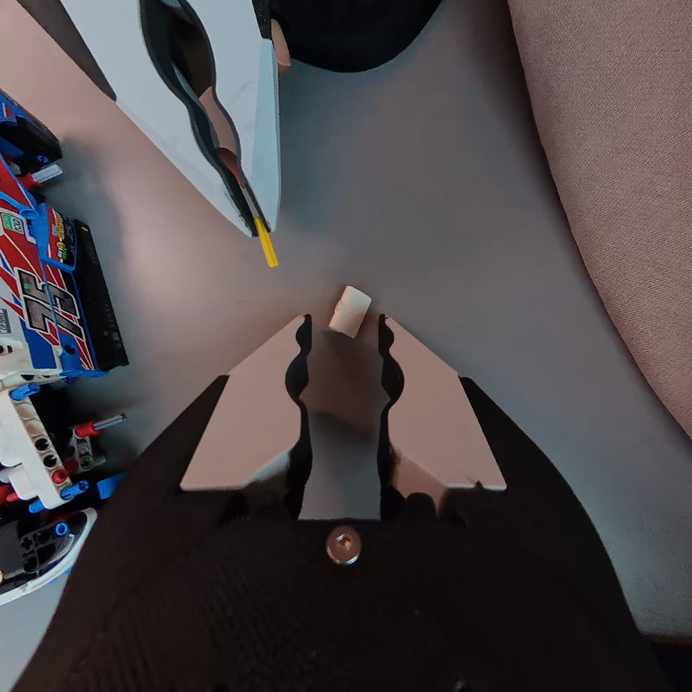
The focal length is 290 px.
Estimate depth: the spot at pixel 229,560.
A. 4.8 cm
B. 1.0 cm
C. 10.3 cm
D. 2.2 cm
A. 4.8 cm

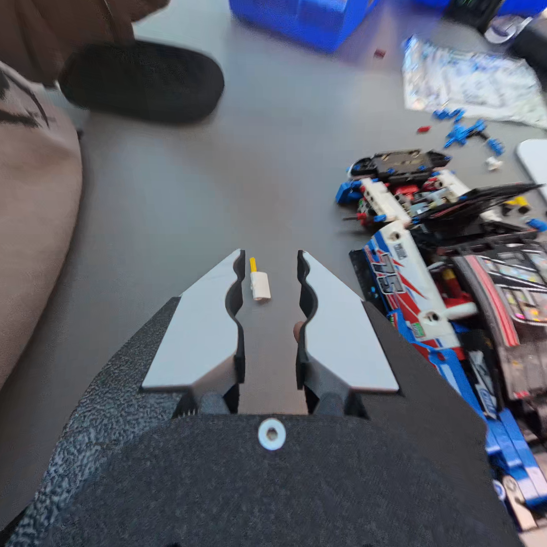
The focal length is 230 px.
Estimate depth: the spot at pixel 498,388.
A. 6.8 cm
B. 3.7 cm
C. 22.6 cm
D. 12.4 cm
D. 12.4 cm

